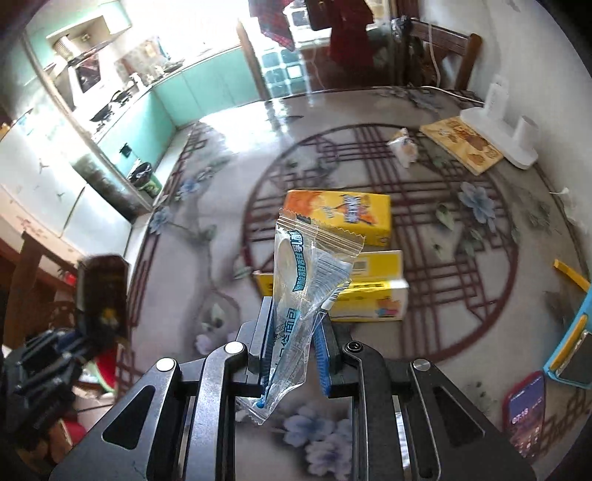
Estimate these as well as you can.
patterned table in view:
true
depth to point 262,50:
29.5 in
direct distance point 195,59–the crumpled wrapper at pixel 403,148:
103.0 in
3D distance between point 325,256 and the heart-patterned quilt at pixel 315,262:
not in the image
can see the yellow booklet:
true
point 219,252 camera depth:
12.7 in
